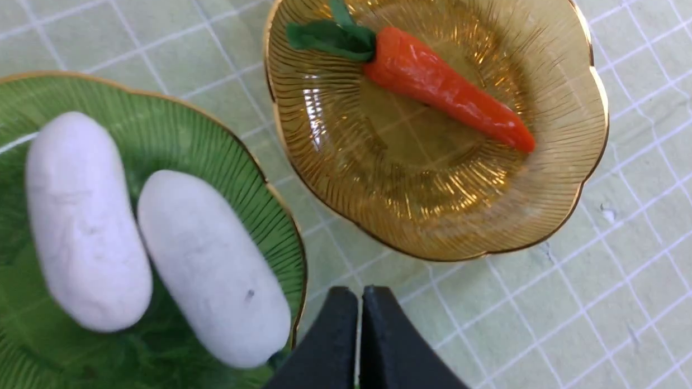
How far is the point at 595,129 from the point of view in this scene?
374 millimetres

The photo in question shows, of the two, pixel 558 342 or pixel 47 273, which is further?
pixel 558 342

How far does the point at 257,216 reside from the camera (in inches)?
12.04

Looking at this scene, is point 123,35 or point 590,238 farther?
point 590,238

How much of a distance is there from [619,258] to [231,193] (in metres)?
0.306

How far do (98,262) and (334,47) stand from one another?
0.201m

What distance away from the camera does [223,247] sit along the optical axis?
0.281 metres

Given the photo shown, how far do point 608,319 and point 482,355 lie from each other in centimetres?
11.1

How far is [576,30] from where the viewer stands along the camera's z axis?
0.383m

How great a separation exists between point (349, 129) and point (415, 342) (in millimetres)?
280

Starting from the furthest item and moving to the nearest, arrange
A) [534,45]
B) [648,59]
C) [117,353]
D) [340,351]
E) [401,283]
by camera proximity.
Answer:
[648,59], [534,45], [401,283], [117,353], [340,351]

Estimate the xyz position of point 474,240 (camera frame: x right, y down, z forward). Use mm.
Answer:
(87, 32, 343)

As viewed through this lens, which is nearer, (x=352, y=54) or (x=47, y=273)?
(x=47, y=273)

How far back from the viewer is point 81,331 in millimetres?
305

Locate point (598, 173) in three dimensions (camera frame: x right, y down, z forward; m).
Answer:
(0.205, -0.017, 0.409)

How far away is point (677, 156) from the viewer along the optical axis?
1.418 ft

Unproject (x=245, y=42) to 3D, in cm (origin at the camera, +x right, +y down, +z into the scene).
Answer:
(-7.0, -10.6, 35.3)

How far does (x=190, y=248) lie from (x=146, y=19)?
166 mm

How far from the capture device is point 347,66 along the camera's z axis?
36.4cm

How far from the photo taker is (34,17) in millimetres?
322

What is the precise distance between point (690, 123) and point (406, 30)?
0.886 feet

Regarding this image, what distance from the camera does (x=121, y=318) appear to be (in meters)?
0.269

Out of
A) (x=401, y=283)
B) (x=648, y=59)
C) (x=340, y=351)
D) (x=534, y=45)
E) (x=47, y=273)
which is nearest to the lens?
(x=340, y=351)
